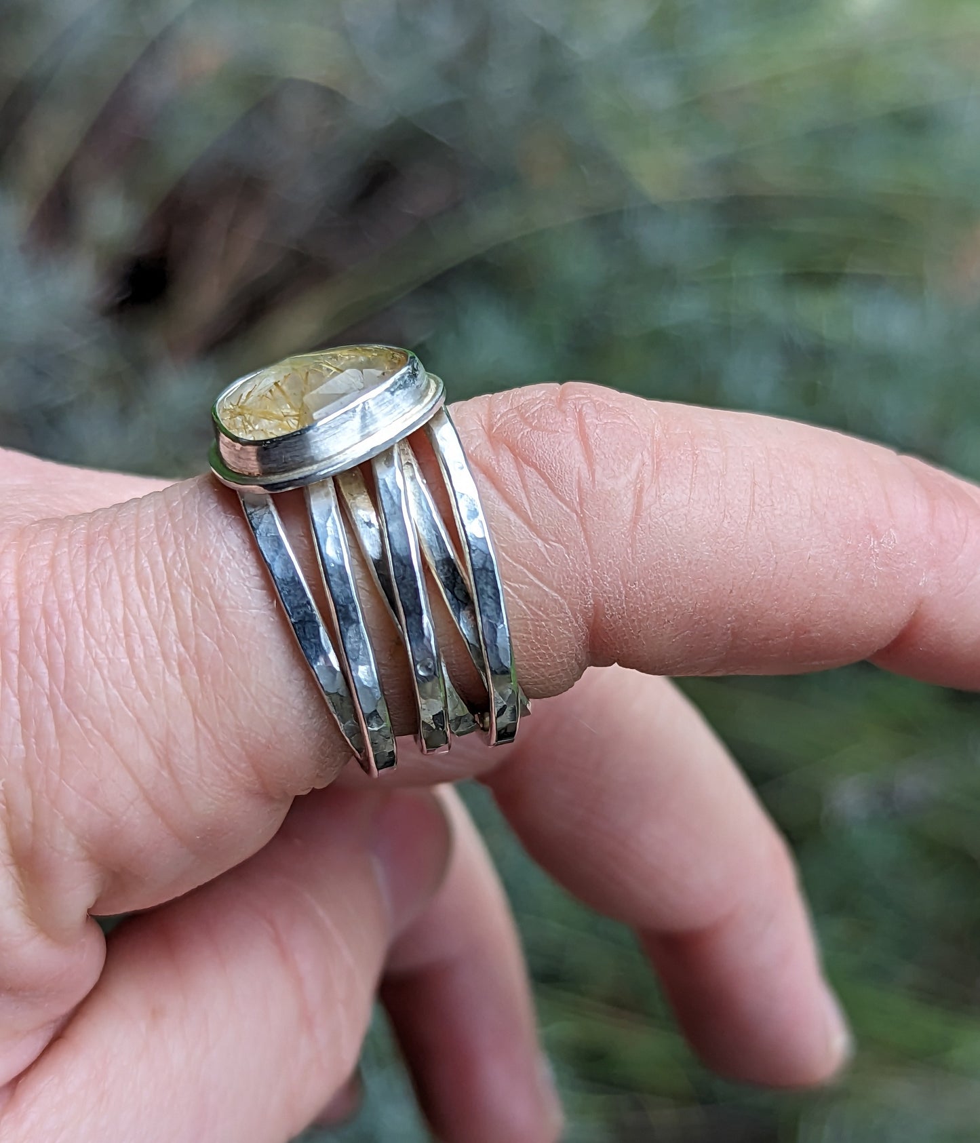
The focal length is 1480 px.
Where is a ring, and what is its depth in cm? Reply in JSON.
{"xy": [375, 527], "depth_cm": 9.0}
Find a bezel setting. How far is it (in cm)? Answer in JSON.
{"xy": [332, 430], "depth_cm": 8.7}
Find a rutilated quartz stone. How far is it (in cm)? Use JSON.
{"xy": [303, 389], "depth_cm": 9.4}
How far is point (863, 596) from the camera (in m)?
0.105
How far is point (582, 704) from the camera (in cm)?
14.0
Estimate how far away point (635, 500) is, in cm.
9.7
